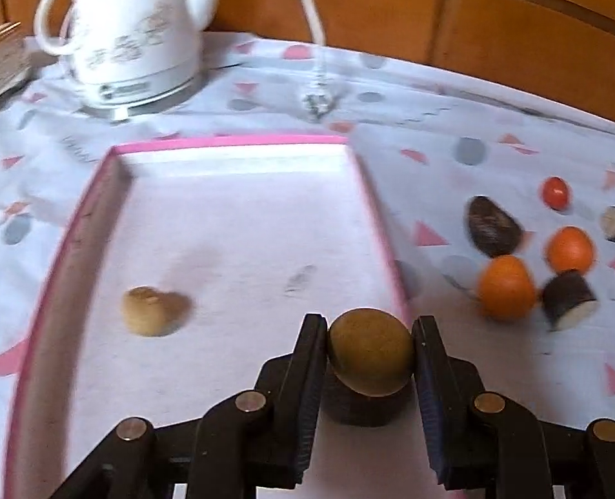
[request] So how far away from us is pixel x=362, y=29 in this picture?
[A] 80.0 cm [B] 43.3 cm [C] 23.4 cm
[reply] B
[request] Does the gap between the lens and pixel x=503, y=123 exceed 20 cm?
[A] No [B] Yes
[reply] B
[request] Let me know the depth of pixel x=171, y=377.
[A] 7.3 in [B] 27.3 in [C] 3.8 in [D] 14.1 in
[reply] A
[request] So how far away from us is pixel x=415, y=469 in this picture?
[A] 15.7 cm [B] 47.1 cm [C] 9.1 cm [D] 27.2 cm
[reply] A
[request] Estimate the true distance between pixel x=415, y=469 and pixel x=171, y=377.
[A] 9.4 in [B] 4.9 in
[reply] B
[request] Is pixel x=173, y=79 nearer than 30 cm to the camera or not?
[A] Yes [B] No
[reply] B
